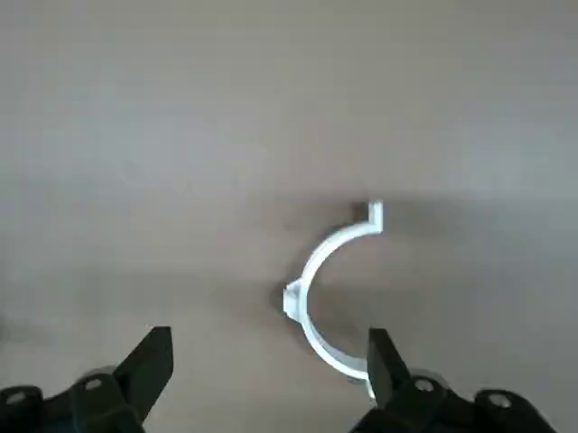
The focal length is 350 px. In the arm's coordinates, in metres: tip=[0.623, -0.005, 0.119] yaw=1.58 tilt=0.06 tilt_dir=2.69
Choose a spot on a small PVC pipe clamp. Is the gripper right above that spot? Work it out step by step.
Small PVC pipe clamp: pixel (295, 292)
Spot straight below the gripper: (278, 275)
Offset right in the picture ≈ 0.013 m
Offset up in the picture ≈ -0.012 m
Picture right, in the arm's axes = (cos(yaw), sin(yaw)) = (cos(1.58), sin(1.58)) = (-0.009, 1.000)
Picture up, in the arm's axes = (-sin(yaw), cos(yaw)) = (-1.000, -0.009)
Move = offset right × picture right + offset up × picture up = 0.013 × (-0.009, 1.000) + (-0.012) × (-1.000, -0.009) = (0.012, 0.013) m
New position = tip + move = (0.623, -0.005) + (0.012, 0.013) = (0.635, 0.008) m
Distance to move = √(0.012² + 0.013²) = 0.018 m
Lined up (within 0.02 m)? 0.018 < 0.02, so yes
